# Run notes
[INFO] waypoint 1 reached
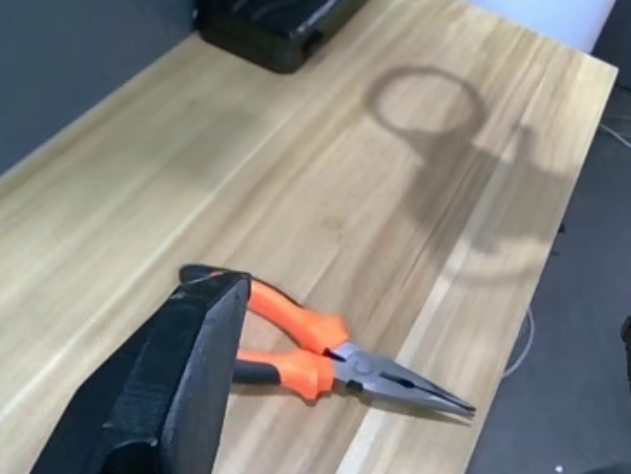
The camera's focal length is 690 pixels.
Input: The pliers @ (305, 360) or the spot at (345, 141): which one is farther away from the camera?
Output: the spot at (345, 141)
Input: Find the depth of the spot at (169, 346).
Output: 0.095 m
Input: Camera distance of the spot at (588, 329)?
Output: 1.148 m
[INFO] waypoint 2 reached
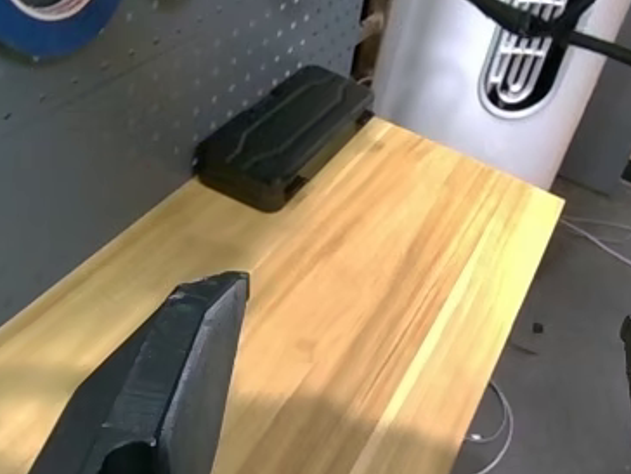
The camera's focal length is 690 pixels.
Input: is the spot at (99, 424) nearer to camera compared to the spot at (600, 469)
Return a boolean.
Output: true
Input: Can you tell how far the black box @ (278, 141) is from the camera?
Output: 0.587 m
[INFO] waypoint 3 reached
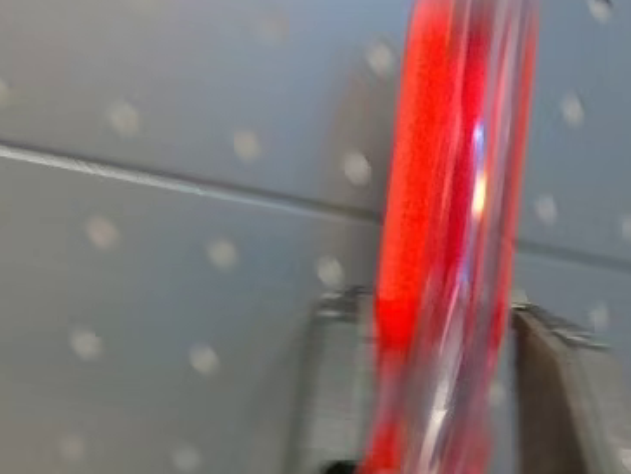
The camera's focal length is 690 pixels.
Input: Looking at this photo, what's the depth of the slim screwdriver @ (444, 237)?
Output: 0.113 m
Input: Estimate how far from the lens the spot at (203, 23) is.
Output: 0.150 m
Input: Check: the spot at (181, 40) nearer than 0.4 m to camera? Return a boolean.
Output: true
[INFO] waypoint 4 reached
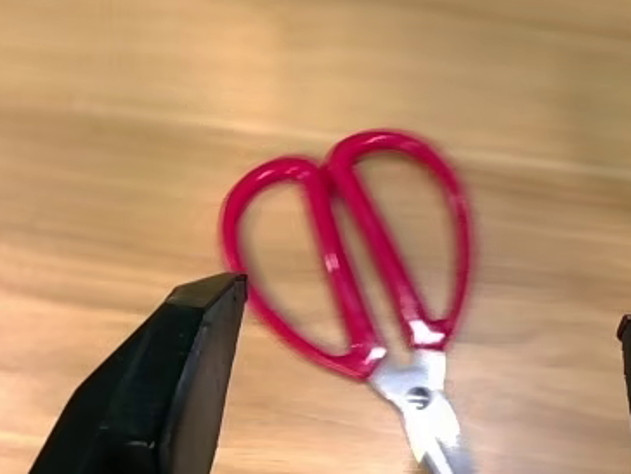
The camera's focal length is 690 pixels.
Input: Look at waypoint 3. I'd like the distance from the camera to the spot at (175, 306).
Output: 0.157 m
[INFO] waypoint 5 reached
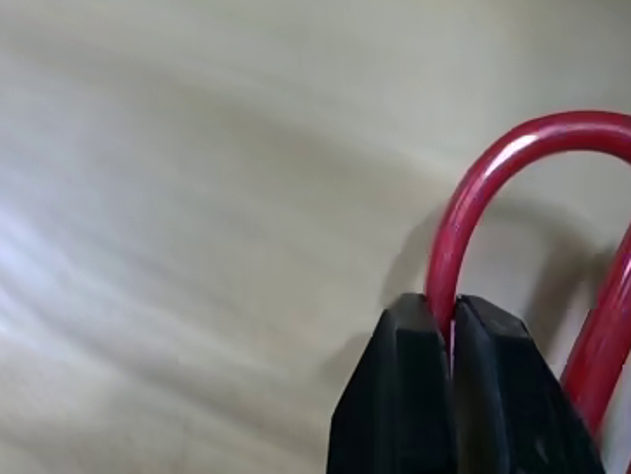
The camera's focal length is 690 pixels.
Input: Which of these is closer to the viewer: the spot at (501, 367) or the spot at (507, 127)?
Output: the spot at (501, 367)
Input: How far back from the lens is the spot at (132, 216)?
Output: 0.181 m
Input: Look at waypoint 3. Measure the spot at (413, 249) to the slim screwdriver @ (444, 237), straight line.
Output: 0.006 m
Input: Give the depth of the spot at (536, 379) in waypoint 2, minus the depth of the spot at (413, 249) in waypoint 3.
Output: 1.141 m
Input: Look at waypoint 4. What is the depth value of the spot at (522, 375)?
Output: 0.227 m
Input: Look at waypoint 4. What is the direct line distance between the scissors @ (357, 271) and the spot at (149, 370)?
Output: 0.161 m
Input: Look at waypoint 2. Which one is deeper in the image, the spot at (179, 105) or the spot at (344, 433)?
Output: the spot at (179, 105)
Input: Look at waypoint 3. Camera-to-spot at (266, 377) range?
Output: 0.162 m
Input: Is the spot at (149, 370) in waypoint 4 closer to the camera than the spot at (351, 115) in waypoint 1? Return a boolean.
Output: true
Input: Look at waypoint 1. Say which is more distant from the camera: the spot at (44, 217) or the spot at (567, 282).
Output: the spot at (567, 282)
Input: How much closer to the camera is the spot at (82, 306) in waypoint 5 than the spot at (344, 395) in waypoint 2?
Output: 0.278 m
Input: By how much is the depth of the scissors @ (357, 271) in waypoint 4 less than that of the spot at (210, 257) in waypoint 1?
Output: 0.144 m
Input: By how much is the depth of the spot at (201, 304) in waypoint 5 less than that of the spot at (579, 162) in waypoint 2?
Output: 1.658 m
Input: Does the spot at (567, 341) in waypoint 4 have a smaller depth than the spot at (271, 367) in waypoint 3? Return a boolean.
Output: false
